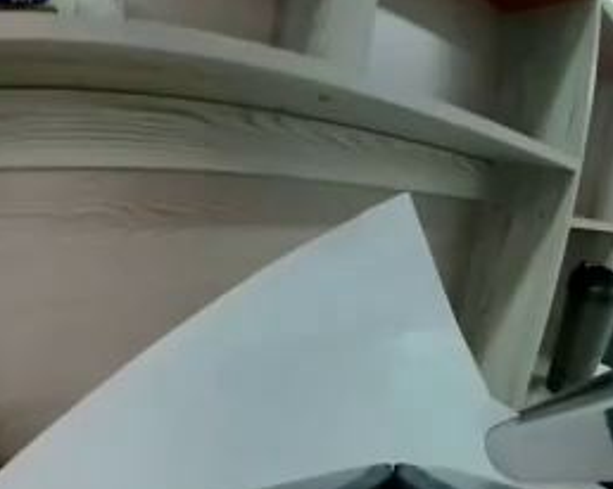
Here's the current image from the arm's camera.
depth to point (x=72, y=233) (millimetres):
258
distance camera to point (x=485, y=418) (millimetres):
134
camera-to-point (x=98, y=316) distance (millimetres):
276
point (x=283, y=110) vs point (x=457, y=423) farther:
point (x=283, y=110)
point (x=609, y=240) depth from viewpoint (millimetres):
464
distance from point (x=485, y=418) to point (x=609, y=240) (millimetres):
543
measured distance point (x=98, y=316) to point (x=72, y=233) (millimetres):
67
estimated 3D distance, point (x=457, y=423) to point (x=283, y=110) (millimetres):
256
